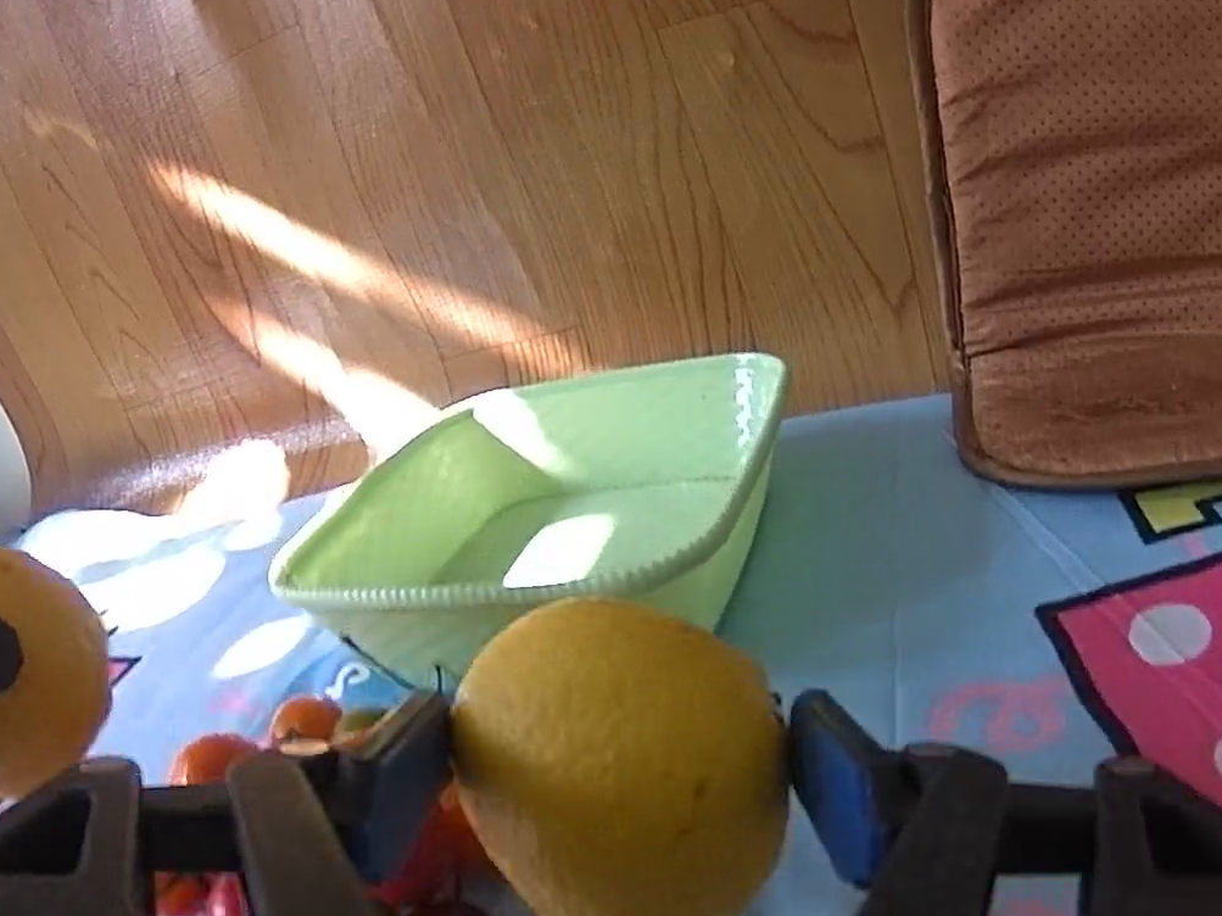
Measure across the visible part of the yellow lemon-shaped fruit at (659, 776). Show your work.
Physical size ~ 4.6 cm
Edges: (458, 776), (785, 776)
Apparent size = 785 - 458 = 327 px
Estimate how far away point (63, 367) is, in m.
0.594
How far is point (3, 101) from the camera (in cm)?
47.1
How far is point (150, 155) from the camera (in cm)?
48.3
